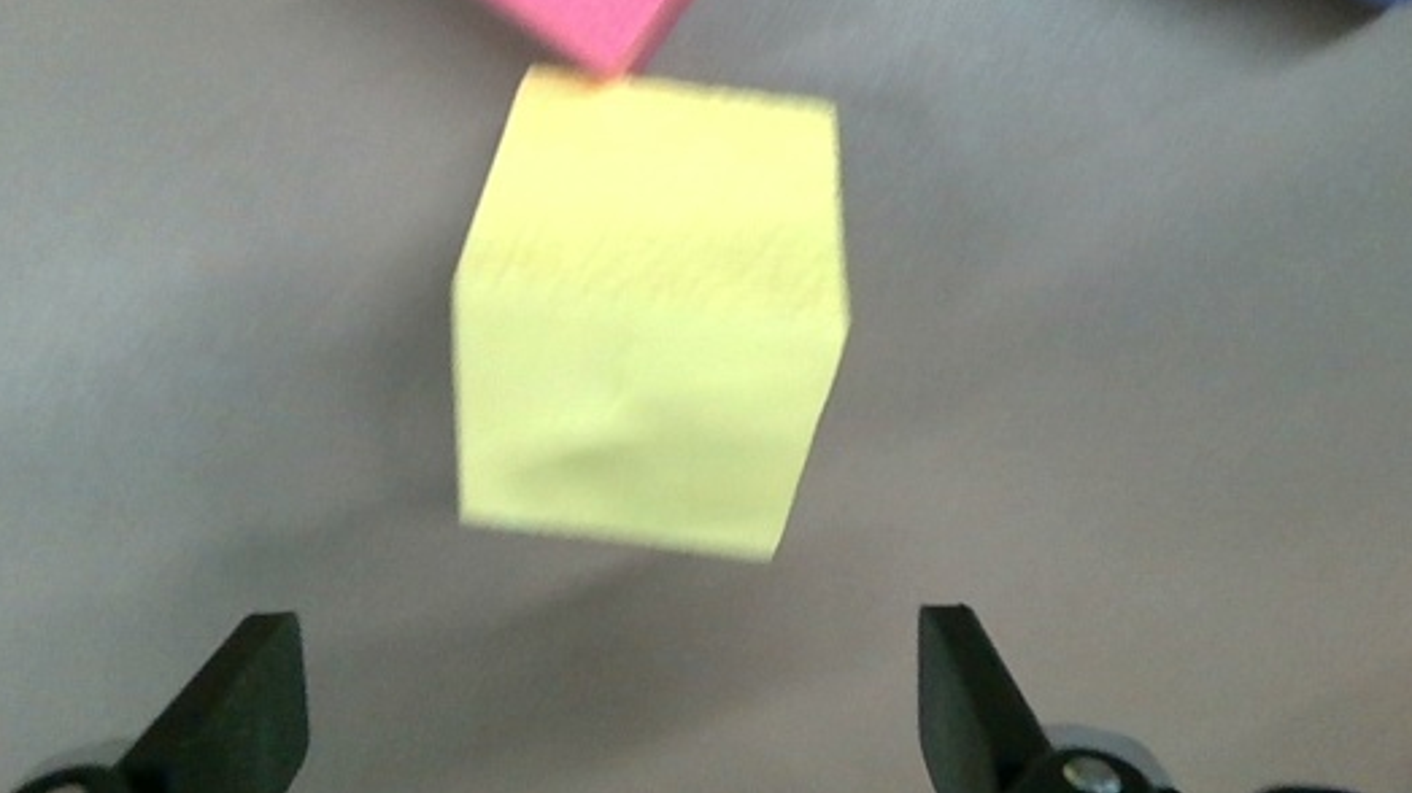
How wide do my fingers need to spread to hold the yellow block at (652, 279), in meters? approx. 0.059 m
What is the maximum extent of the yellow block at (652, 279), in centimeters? approx. 8.7 cm
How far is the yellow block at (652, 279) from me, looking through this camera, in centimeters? approx. 16.1 cm
